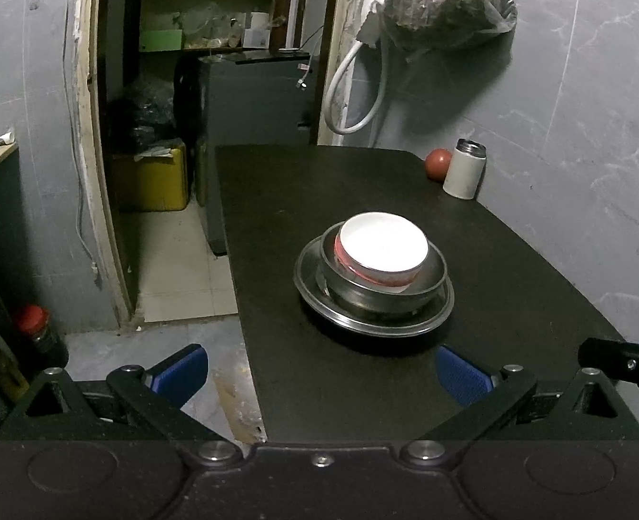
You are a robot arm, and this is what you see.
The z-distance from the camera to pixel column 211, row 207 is 150.5 cm.
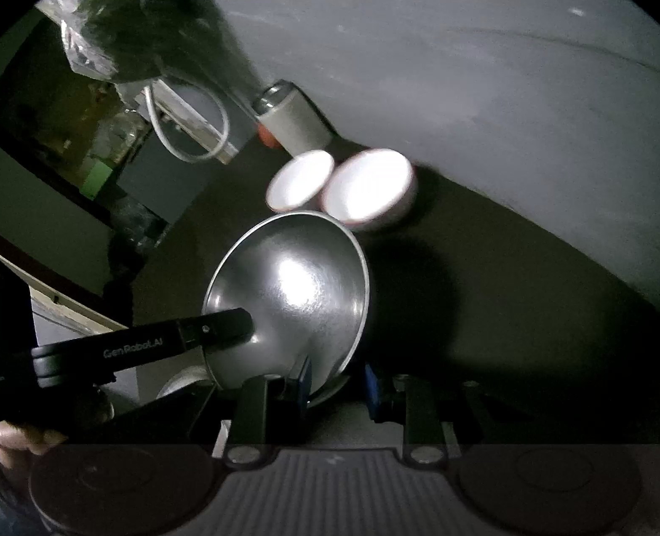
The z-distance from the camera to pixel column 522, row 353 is 15.1 cm.
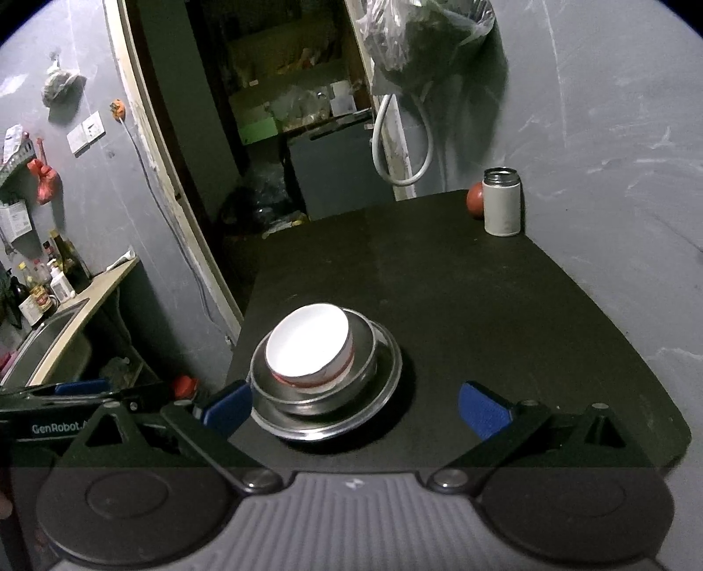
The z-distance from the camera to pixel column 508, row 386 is 29.1 cm.
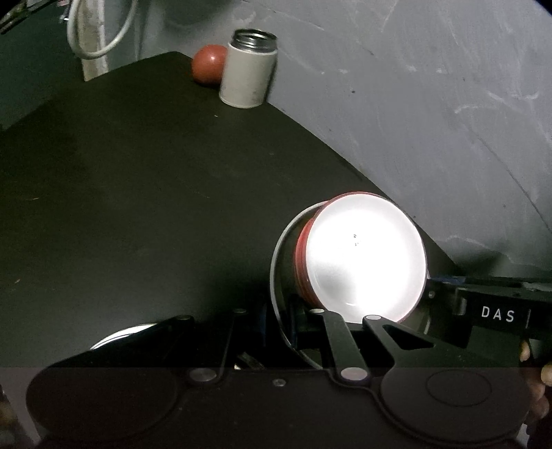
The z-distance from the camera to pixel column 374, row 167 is 31.5 cm.
